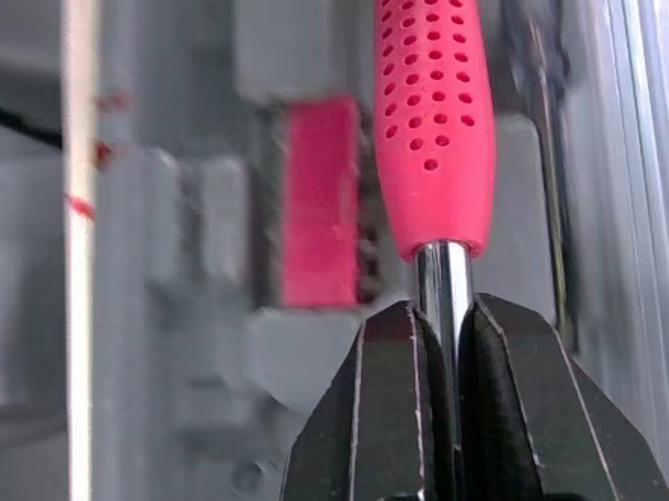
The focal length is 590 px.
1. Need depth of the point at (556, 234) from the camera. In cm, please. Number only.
12.7
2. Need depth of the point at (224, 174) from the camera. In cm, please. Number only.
13.9
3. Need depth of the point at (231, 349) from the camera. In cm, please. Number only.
13.5
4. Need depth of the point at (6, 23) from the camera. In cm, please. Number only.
28.3
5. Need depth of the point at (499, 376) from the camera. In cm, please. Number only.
6.7
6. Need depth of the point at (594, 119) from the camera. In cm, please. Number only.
12.9
